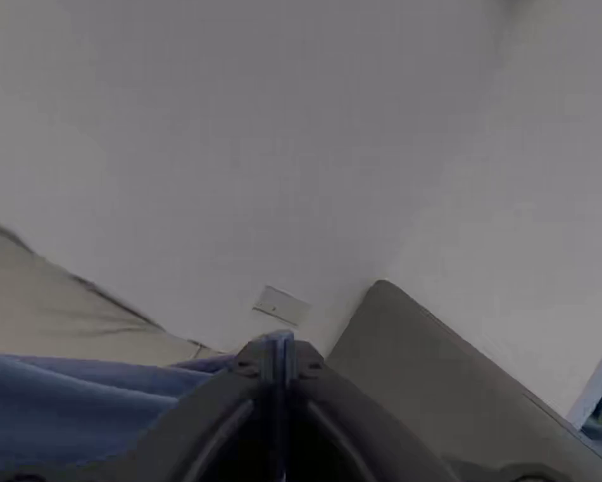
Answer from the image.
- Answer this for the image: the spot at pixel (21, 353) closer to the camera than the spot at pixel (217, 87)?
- Yes.
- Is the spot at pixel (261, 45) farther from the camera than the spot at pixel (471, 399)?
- Yes.
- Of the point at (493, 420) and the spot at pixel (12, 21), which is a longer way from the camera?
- The spot at pixel (12, 21).
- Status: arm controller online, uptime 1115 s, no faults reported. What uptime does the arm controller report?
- The arm controller reports an uptime of 1115 s.
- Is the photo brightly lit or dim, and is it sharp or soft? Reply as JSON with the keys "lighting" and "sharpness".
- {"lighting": "dim", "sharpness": "soft"}
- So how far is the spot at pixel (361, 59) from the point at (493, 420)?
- Around 42.8in.
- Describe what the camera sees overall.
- The dark gripper points up from the bottom edge towards a plain, pale grey wall with a small plate on it. Blue fabric and a beige surface are at the lower left, and a large grey-brown panel with a rounded corner is at the lower right.
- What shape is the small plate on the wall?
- Rectangular.
